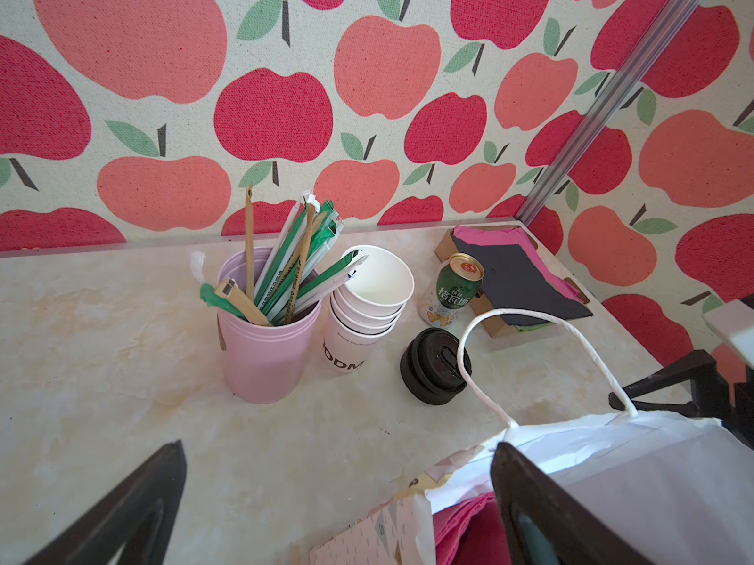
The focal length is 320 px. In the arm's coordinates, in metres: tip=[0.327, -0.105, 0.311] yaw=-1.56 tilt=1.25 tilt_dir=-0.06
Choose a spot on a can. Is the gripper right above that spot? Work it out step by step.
Can: at (454, 285)
Going straight down, the gripper lands at: (274, 563)
Offset right in the image ≈ 0.223 m
Offset up in the image ≈ 0.287 m
Image right, in the arm's axes = (cos(yaw), sin(yaw)) = (cos(-1.56), sin(-1.56)) = (0.011, -1.000)
Image up, in the arm's axes = (-sin(yaw), cos(yaw)) = (1.000, 0.011)
Move = offset right · image right + offset up · image up = 0.223 · (0.011, -1.000) + 0.287 · (1.000, 0.011) = (0.289, -0.220) m
Target = tip + move = (0.327, -0.105) + (0.289, -0.220) = (0.616, -0.325) m
Length of the move = √(0.289² + (-0.220)²) = 0.363 m
Lined up (within 0.02 m)? 0.363 ≥ 0.02, so no
